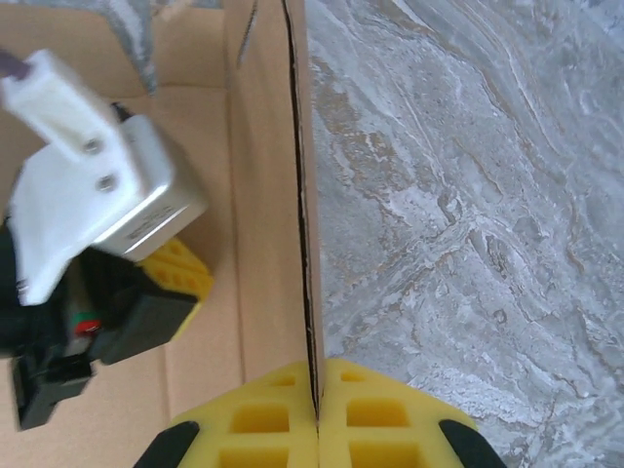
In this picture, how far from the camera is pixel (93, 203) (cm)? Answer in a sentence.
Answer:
I'd say 12.9cm.
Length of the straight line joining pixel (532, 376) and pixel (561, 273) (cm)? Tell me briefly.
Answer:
Around 9.5cm, point to point.
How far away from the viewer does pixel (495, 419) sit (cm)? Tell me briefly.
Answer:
32.1cm or so.
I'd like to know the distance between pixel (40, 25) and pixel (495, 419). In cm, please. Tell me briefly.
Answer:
~43.8cm
